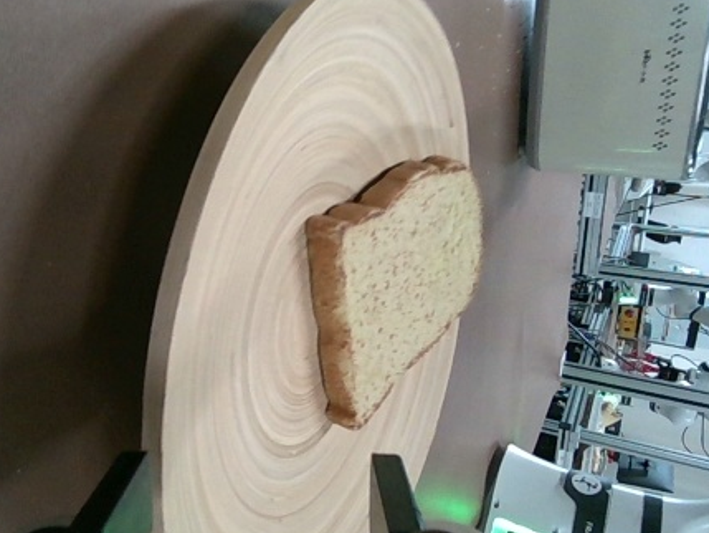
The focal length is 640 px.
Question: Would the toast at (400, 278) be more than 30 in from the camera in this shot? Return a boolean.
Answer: False

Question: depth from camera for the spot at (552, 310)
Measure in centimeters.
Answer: Its depth is about 125.6 cm.

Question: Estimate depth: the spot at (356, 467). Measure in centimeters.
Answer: That's 35.9 cm.

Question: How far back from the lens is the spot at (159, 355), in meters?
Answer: I'd estimate 0.171 m.

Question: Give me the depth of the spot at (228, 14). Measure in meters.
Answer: Depth: 0.244 m.

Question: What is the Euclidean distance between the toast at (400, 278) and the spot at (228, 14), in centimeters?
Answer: They're about 15.5 cm apart.

